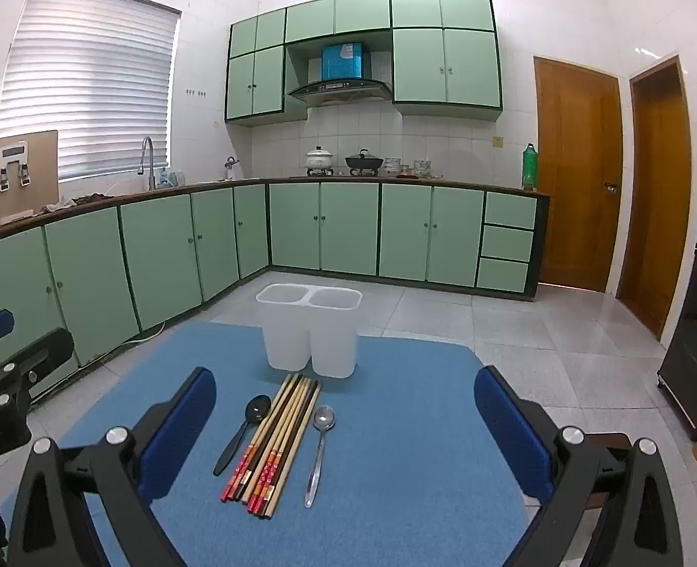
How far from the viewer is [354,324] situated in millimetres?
441

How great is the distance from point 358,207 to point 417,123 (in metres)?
0.97

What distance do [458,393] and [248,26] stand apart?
10.539 feet

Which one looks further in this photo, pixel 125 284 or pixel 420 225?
pixel 420 225

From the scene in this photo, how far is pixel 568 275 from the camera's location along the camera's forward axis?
2.32 metres

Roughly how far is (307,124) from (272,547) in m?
3.03

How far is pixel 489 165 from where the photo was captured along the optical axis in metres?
2.29

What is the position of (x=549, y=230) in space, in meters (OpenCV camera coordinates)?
(1.735, -0.457, 2.274)

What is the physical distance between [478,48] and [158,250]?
246.5 centimetres

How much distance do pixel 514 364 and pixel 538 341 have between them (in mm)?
328

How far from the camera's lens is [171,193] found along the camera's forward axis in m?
1.49

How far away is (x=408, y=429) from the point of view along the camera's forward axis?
0.36 m

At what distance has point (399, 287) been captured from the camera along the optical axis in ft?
7.52

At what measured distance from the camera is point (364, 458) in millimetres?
320

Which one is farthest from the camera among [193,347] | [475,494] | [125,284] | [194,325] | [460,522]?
[125,284]

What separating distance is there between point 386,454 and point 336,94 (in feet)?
8.37

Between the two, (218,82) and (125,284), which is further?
(218,82)

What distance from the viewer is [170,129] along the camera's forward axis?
75.76 inches

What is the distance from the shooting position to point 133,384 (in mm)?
404

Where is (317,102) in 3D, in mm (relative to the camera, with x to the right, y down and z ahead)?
(-271, -1597, 2425)

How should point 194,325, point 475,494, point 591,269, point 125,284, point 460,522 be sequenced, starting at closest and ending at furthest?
point 460,522 → point 475,494 → point 194,325 → point 125,284 → point 591,269

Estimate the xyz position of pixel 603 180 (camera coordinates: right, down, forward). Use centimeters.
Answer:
(223.0, -89.7, 194.3)

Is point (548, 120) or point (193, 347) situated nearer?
point (193, 347)
